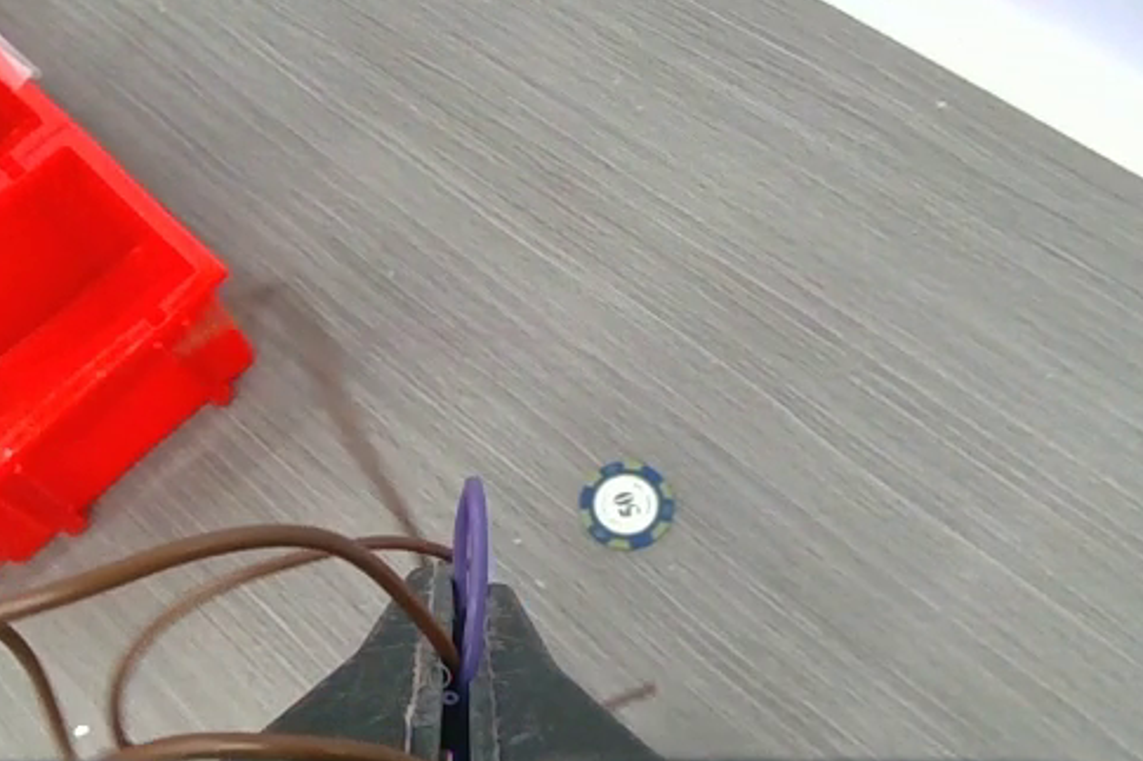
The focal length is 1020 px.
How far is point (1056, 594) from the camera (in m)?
0.405
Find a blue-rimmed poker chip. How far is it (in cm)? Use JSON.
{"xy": [630, 498], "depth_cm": 44.2}
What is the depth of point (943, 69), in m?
0.505
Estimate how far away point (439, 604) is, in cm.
13.0
